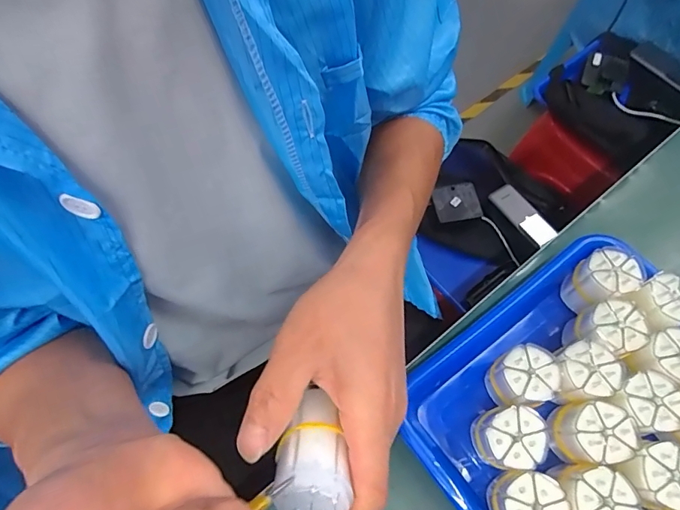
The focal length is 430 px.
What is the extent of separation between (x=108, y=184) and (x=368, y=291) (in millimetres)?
154

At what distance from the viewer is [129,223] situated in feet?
0.855

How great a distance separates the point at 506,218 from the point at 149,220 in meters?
0.626

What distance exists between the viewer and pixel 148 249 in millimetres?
283

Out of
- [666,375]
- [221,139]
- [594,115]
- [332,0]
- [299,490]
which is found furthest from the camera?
[594,115]

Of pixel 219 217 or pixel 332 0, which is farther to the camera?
pixel 219 217

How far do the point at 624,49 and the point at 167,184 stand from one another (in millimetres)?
920

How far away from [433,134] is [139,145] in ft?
0.766

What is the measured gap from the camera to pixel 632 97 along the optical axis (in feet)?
2.682

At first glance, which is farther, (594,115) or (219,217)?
(594,115)

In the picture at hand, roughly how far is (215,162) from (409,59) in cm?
15.7

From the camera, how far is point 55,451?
199mm

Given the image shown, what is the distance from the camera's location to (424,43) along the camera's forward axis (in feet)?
1.021

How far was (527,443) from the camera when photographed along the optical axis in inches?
10.93

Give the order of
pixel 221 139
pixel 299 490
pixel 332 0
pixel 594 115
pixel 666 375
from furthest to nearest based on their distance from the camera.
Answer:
pixel 594 115, pixel 666 375, pixel 221 139, pixel 332 0, pixel 299 490

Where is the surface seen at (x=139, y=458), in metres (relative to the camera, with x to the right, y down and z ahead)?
(-0.086, 0.088, 0.187)

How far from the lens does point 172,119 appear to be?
233mm

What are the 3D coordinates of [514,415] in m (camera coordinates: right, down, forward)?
(0.114, 0.105, 0.284)

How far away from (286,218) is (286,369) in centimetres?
14.1

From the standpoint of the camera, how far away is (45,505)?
0.152 m

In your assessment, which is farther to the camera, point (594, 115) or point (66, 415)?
point (594, 115)

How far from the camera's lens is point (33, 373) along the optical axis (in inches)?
11.59

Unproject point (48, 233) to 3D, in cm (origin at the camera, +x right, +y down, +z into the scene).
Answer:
(-15.2, -1.1, 22.6)
